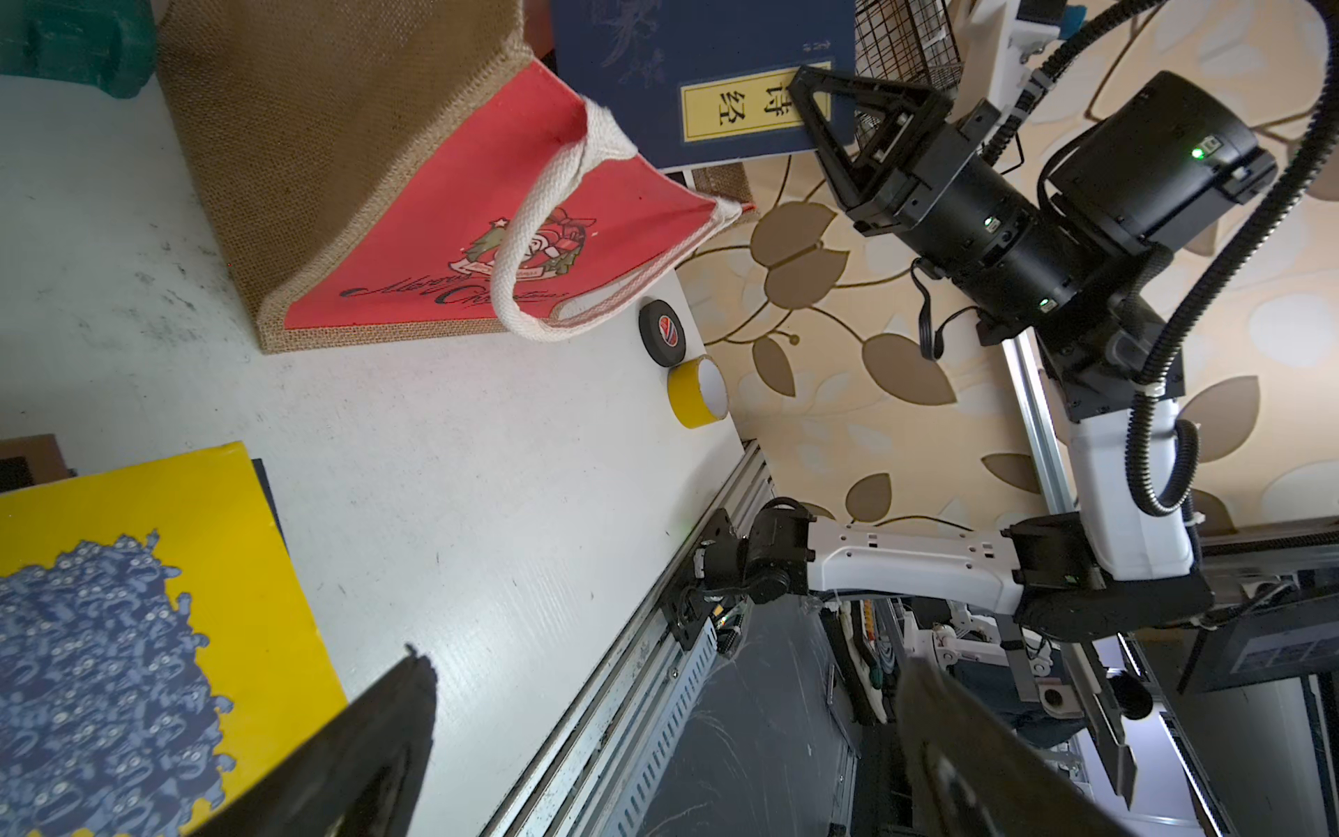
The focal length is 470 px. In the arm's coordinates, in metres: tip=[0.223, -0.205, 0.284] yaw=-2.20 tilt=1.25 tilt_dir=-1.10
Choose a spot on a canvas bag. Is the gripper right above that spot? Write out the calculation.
Canvas bag: at (420, 190)
Where the gripper would land: (233, 702)
Gap right in the image ≈ -0.047 m, after correcting for the viewing angle (in raw pixels, the point is right of the landing spot)
Gap up in the image ≈ 0.186 m
Image right, in the arm's axes = (cos(yaw), sin(yaw)) = (cos(-2.20), sin(-2.20)) = (-0.589, -0.808)
Image up, in the arm's axes = (-sin(yaw), cos(yaw)) = (0.808, -0.589)
Move = gap right · image right + gap up · image up = -0.047 · (-0.589, -0.808) + 0.186 · (0.808, -0.589) = (0.178, -0.072) m
Target = tip + move = (0.223, -0.205) + (0.178, -0.072) = (0.401, -0.277) m
Distance to move = √(0.178² + (-0.072)²) = 0.192 m
Lined up (within 0.02 m)? 0.192 ≥ 0.02, so no
